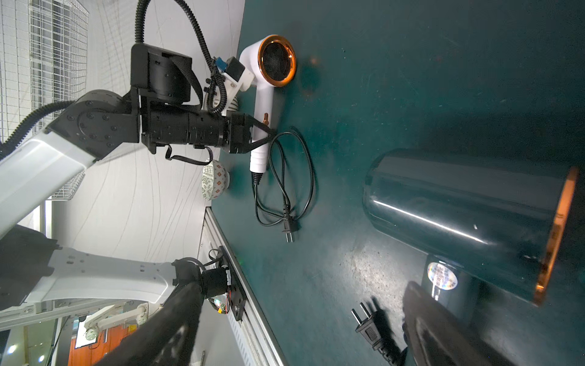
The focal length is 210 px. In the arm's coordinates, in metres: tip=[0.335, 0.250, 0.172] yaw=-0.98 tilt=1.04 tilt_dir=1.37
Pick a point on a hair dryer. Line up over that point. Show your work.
Hair dryer: pixel (269, 59)
Where the gripper would land: (430, 258)
Offset right in the picture ≈ -0.198 m
Offset up in the picture ≈ 0.288 m
Picture right, in the arm's axes = (cos(yaw), sin(yaw)) = (cos(-0.98), sin(-0.98)) = (0.557, -0.830)
Picture up, in the arm's axes = (-sin(yaw), cos(yaw)) = (0.830, 0.557)
Move = offset right * picture right + offset up * picture up = -0.198 * (0.557, -0.830) + 0.288 * (0.830, 0.557) = (0.129, 0.325) m
Target = tip + move = (0.335, 0.250) + (0.129, 0.325) = (0.464, 0.575) m
Distance to move = sqrt(0.129^2 + 0.325^2) = 0.350 m
Lined up before the move (within 0.02 m)? 0.350 >= 0.02, so no
